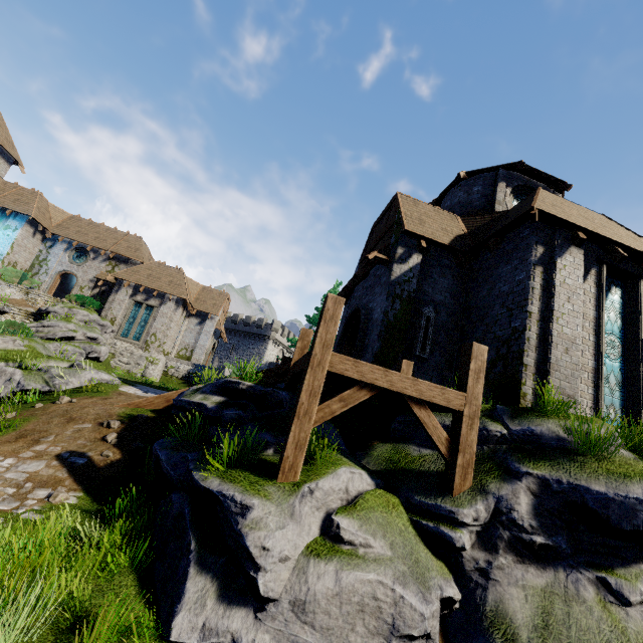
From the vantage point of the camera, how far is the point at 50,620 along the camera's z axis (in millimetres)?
3600

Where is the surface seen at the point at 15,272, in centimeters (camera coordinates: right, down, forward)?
(-2716, -433, 2855)

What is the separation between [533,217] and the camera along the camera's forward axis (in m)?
8.83

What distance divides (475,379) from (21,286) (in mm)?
35783

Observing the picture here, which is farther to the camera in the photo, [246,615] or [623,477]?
[623,477]

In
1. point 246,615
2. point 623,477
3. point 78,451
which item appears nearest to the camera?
point 246,615

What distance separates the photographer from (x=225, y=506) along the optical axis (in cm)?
462

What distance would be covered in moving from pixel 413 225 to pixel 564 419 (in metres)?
8.07

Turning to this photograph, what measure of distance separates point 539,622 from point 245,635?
3942 mm

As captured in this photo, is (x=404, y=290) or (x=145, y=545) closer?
(x=145, y=545)

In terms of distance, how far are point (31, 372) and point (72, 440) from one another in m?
5.75

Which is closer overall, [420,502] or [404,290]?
[420,502]

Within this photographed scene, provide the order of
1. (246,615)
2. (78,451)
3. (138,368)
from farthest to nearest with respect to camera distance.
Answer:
(138,368)
(78,451)
(246,615)

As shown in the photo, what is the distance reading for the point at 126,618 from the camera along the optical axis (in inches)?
144

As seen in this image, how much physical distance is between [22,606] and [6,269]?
3526cm

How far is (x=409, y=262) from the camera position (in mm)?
11633

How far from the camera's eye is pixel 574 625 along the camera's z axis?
4.34 metres

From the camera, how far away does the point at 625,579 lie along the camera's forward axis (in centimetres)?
462

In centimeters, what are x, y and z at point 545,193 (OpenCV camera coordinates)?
(819, -469, 1178)

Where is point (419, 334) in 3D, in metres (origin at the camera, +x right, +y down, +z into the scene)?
(3.41, 0.44, 11.20)

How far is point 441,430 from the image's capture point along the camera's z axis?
19.2 ft

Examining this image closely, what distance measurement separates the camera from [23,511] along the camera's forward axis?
18.3 ft

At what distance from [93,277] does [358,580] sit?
119 ft
